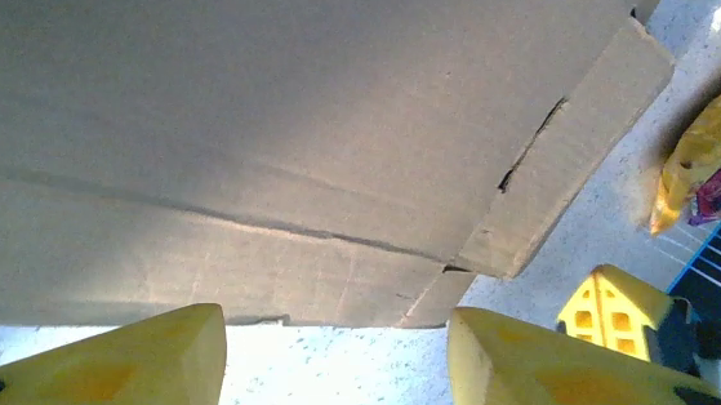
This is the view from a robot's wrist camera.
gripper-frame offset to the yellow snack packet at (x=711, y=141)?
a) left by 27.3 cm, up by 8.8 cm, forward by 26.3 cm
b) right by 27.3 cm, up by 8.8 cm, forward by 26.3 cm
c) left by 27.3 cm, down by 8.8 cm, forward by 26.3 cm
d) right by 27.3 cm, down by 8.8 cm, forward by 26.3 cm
d) right by 27.3 cm, down by 8.8 cm, forward by 26.3 cm
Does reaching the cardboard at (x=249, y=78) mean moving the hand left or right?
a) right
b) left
b) left
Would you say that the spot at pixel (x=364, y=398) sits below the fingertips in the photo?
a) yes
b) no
a) yes
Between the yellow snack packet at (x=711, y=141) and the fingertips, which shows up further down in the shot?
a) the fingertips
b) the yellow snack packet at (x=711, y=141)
a) the fingertips
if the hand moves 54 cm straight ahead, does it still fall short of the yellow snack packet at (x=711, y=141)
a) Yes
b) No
b) No
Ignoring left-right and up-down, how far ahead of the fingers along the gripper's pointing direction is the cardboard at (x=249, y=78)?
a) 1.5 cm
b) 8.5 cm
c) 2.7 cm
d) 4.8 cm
b) 8.5 cm
